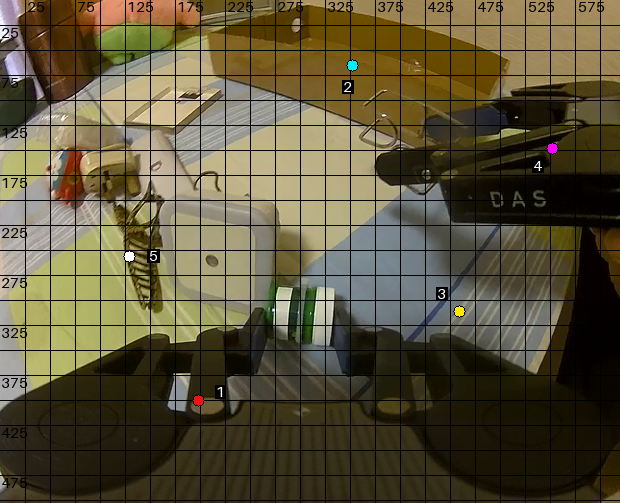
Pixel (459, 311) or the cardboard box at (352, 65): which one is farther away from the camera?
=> the cardboard box at (352, 65)
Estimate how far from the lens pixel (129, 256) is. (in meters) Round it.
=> 0.18 m
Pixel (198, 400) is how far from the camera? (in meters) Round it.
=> 0.06 m
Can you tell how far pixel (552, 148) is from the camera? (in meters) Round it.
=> 0.08 m
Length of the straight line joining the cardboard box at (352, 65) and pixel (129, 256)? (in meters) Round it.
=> 0.23 m
